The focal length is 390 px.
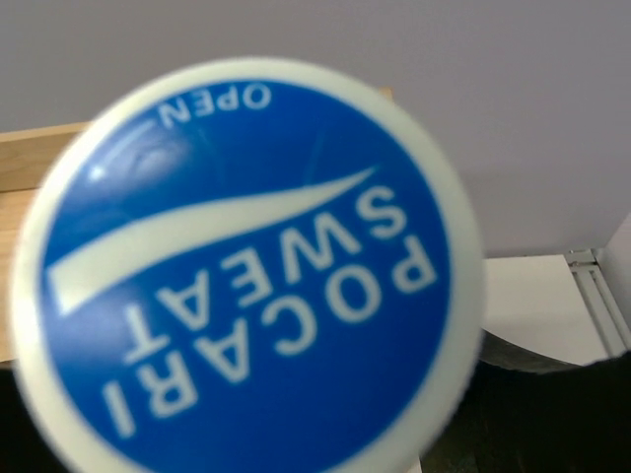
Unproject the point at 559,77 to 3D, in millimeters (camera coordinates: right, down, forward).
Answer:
(275, -183, 446)

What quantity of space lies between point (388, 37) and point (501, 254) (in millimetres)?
486

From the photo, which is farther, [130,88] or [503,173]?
[503,173]

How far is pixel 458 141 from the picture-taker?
0.525 meters

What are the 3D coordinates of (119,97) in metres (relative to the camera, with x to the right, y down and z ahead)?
(-0.255, -0.172, 0.480)

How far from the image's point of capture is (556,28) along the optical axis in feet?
1.317

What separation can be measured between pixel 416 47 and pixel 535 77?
14.9cm

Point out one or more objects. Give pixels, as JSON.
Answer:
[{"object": "blue Pocari Sweat cap", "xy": [246, 266]}]

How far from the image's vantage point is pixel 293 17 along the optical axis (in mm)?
397

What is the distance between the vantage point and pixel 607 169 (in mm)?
560

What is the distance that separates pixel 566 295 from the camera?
2.180ft

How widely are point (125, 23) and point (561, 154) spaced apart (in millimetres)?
570

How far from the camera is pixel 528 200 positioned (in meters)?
0.615

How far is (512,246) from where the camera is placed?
714 millimetres

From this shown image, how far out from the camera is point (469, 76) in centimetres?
44.8

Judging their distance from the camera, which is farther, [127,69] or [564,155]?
[564,155]

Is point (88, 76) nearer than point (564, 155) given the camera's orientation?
Yes

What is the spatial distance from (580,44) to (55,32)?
1.867 ft
